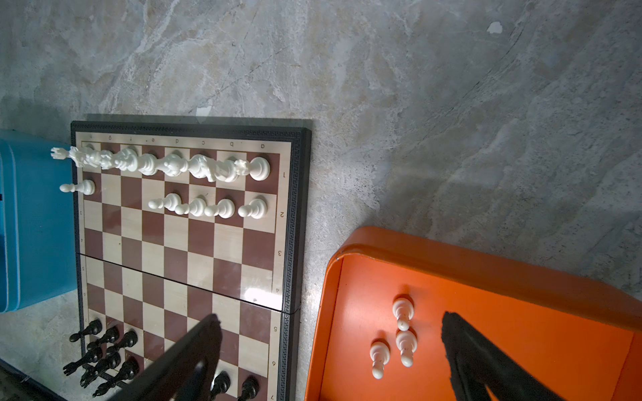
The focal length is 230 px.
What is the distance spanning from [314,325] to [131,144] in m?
0.250

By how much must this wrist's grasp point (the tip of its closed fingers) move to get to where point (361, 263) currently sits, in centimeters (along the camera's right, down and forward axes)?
(2.7, -0.1, 8.8)

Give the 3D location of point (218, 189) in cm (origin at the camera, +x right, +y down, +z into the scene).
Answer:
(-10.0, -0.6, 20.4)

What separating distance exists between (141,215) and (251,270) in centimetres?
13.9

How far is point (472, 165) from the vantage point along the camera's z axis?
15.7cm

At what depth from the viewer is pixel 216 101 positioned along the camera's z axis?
0.708 ft

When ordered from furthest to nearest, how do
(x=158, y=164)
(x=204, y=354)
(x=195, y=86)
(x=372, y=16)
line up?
(x=195, y=86)
(x=158, y=164)
(x=372, y=16)
(x=204, y=354)

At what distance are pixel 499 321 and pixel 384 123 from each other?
15.4cm

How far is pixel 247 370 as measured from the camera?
209 millimetres

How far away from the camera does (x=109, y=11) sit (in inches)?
9.76

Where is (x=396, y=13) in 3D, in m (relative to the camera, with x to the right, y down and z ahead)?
(0.048, -0.125, 0.164)

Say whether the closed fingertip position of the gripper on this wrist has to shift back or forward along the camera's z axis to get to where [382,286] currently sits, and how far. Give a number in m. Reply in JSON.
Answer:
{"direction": "forward", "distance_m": 0.084}

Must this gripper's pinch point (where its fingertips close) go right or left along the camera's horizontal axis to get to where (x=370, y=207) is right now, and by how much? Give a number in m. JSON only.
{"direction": "right", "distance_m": 0.034}

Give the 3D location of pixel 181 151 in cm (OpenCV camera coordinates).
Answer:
(-14.1, -4.1, 21.4)

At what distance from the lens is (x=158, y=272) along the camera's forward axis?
0.766 feet

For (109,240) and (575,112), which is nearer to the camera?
(575,112)

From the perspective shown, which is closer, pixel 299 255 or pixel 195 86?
pixel 299 255

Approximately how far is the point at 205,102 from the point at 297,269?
0.174m

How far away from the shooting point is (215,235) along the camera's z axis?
8.22 inches

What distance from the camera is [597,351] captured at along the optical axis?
0.142m

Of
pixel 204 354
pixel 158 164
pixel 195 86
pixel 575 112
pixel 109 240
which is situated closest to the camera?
pixel 204 354

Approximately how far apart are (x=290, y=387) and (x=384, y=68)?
10.33 inches

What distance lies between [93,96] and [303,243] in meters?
0.304

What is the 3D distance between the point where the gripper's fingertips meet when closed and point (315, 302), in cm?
11.4

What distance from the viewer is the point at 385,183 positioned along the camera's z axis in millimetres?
176

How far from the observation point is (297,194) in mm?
183

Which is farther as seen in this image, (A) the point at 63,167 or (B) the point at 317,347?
(A) the point at 63,167
